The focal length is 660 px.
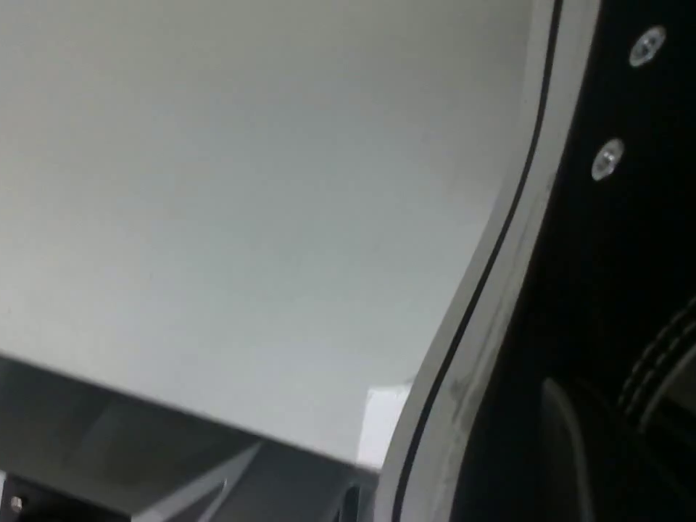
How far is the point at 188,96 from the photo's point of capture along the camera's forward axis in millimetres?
297

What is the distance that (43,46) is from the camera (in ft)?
0.987

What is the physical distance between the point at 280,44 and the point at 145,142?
7.7 centimetres

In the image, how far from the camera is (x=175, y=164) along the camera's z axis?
303 mm

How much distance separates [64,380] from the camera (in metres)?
0.332

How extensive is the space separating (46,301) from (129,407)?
67mm

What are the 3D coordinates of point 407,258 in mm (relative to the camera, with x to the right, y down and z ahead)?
(27, -1, 296)

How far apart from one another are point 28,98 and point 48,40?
2.8 centimetres

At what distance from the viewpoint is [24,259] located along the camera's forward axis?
1.053 feet

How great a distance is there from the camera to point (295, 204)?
0.981ft

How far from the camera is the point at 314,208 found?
0.298 m

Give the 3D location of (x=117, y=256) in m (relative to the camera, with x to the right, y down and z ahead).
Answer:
(-0.111, -0.002, 0.314)

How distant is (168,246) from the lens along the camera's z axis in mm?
310

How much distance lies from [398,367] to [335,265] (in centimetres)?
5.6

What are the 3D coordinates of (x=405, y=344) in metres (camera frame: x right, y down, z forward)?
(0.027, 0.038, 0.303)

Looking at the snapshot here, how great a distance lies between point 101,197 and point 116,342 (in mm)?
72

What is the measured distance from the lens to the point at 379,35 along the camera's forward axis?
282 millimetres

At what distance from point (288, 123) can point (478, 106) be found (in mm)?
83
